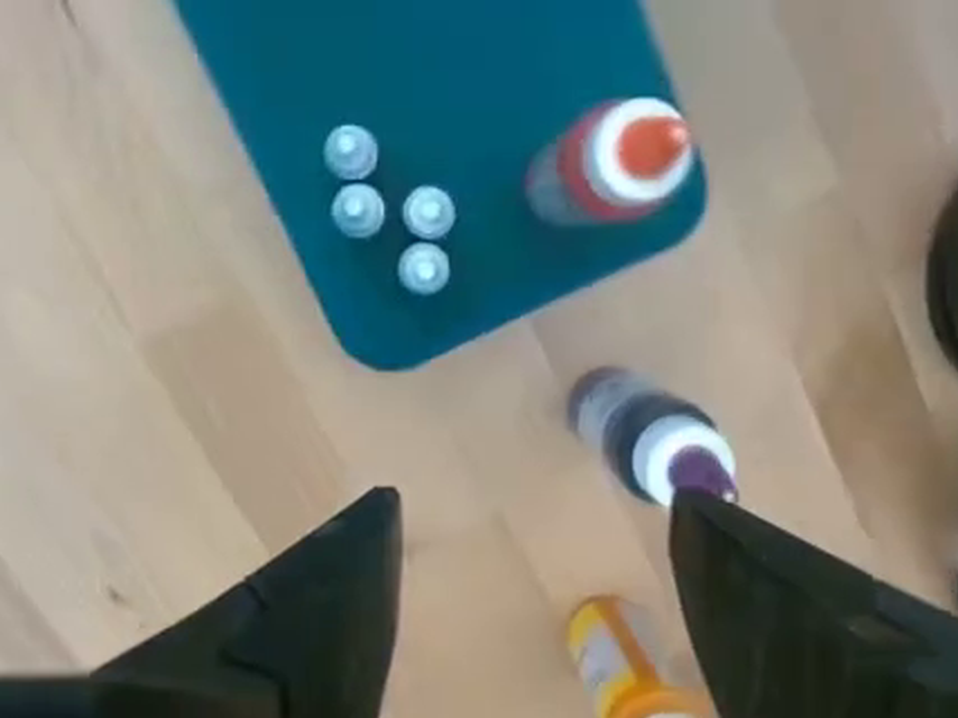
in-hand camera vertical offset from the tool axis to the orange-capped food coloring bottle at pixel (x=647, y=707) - Down: 5.1 inches
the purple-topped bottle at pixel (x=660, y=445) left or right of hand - Right
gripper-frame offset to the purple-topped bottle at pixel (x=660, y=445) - Right: 1.7 inches / down: 1.3 inches / forward: 4.1 inches
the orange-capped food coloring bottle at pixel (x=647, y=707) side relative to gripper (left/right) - Right
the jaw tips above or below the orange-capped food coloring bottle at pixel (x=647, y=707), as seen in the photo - Above
